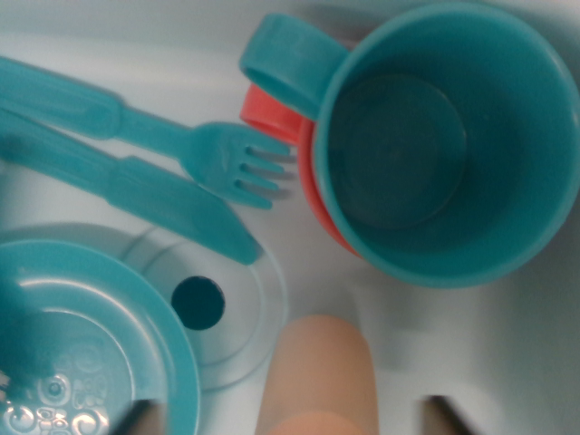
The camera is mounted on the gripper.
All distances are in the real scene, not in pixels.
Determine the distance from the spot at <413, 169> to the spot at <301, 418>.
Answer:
8.0 centimeters
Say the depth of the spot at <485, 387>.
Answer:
17.7 centimeters
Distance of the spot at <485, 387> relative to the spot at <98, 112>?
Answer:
15.1 centimeters
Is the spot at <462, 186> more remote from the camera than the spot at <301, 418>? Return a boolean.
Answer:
true
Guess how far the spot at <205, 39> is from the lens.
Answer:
15.8 centimeters
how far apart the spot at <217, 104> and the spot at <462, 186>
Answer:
8.0 centimeters
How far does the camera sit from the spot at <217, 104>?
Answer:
17.8 centimeters
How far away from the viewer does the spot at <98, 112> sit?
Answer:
17.8 centimeters
